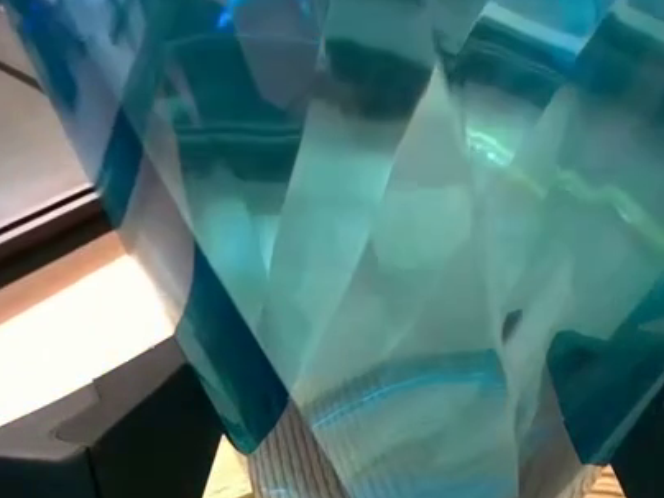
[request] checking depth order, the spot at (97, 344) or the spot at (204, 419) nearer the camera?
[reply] The spot at (204, 419)
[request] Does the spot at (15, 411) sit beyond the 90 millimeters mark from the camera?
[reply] Yes
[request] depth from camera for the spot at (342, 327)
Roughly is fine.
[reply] 70 millimeters
